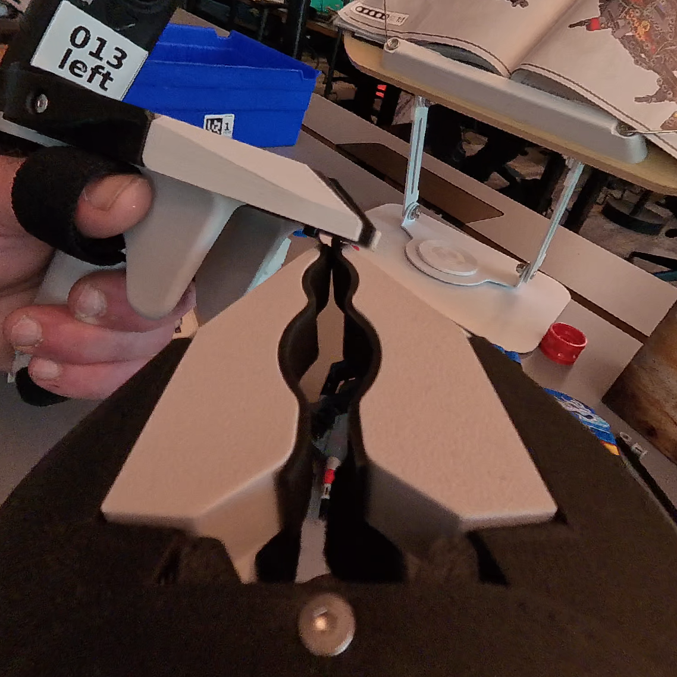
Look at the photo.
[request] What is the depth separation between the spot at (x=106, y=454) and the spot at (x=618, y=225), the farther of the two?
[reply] 290 cm
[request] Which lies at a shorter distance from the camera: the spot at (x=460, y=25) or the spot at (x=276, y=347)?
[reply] The spot at (x=276, y=347)
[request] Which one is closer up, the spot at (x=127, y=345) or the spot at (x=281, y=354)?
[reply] The spot at (x=281, y=354)
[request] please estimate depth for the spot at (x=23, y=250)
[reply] 17 cm
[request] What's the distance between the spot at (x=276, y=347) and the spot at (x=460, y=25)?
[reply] 36 cm
